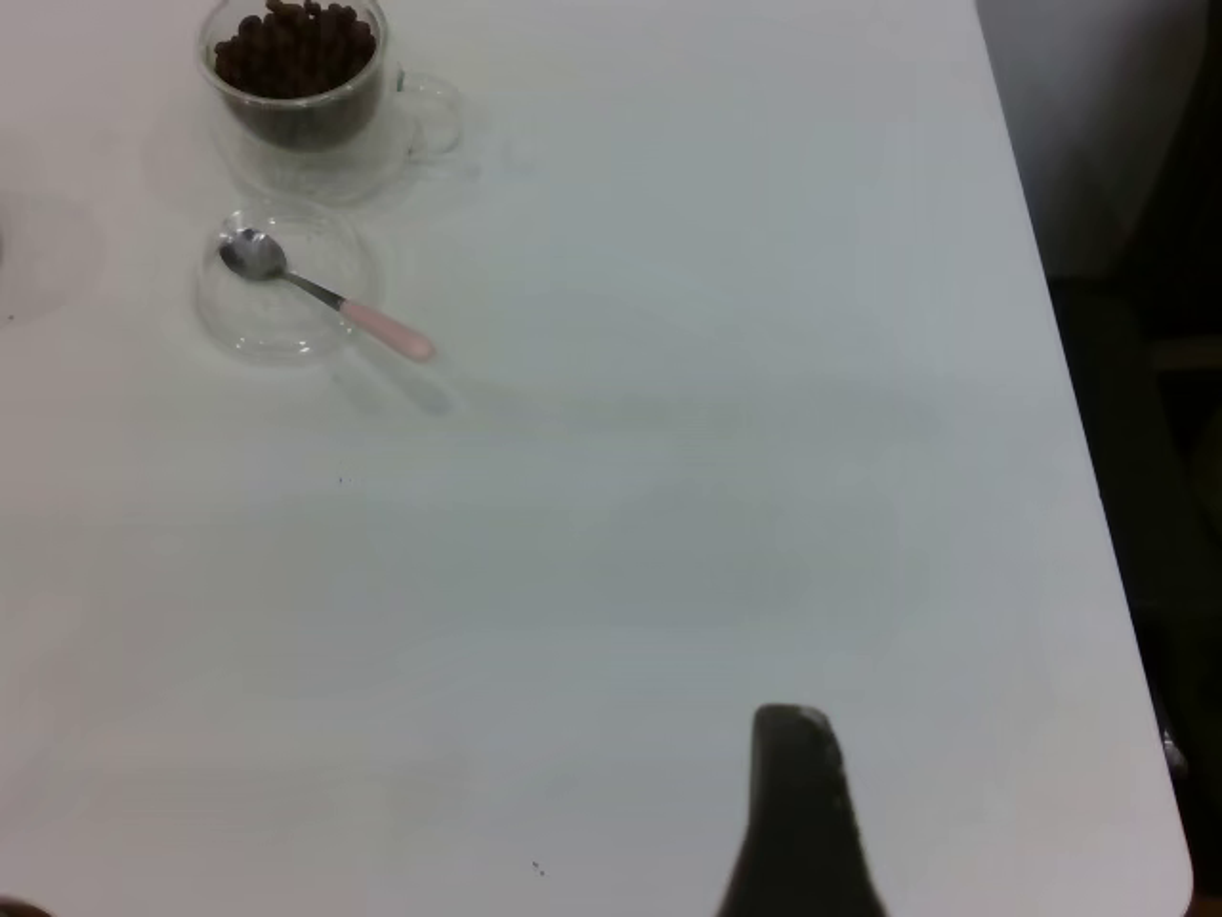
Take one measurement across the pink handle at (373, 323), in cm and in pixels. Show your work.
Physical span ≈ 5.0 cm
Edges: (341, 305), (432, 355)
Apparent span = √((432 - 341)² + (355 - 305)²) = 104 px
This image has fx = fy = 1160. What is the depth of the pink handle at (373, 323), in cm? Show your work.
Distance = focal length × physical span / apparent span = 1160 × 5.0 / 104 = 55.8 cm
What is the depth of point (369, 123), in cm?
57.6
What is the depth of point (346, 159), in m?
0.592
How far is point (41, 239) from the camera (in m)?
0.564
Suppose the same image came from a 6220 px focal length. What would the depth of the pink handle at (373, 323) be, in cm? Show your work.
Distance = focal length × physical span / apparent span = 6220 × 5.0 / 104 = 299.0 cm
